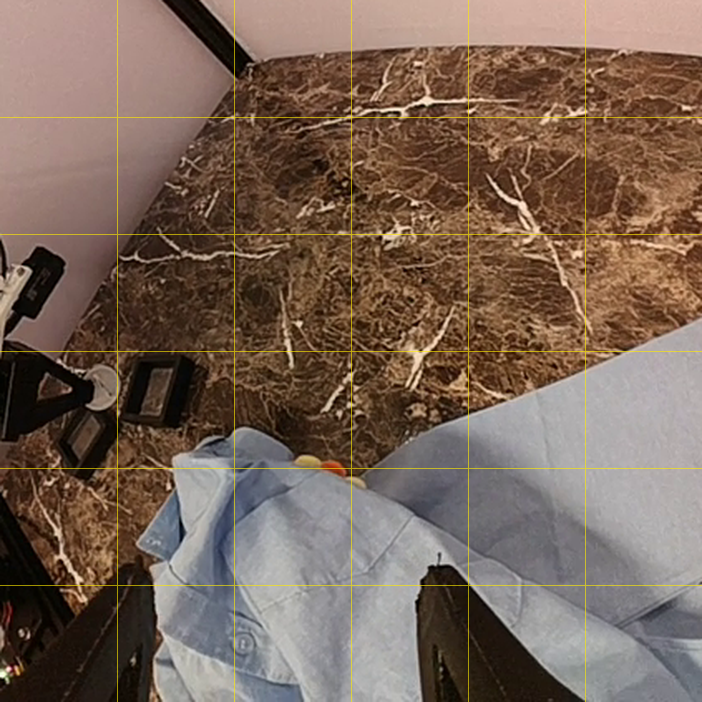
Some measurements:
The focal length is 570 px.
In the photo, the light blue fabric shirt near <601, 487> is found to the right of the gripper.
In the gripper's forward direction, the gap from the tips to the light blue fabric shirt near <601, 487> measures 15.3 cm.
